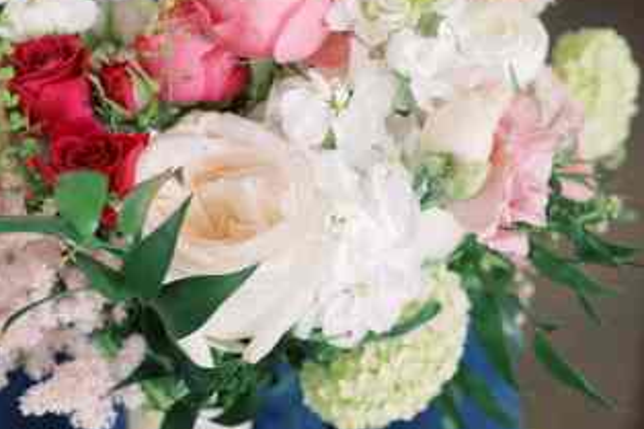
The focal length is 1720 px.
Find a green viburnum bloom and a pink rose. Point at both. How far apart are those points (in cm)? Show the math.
Green viburnum bloom: at (392, 368), depth ≈ 70.6 cm
Pink rose: at (521, 169), depth ≈ 65.1 cm
Offset in the image plane ≈ 9.1 cm
Depth offset = 70.6 − 65.1 = 5.5 cm
Total distance = √(offset in the image plane² + depth offset²) = √(9.1² + 5.5²) = 10.6 cm
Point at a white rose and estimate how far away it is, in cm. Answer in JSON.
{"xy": [243, 224], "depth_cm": 62.4}
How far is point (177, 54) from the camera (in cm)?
63.8
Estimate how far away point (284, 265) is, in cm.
61.5
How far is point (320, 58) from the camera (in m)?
0.660
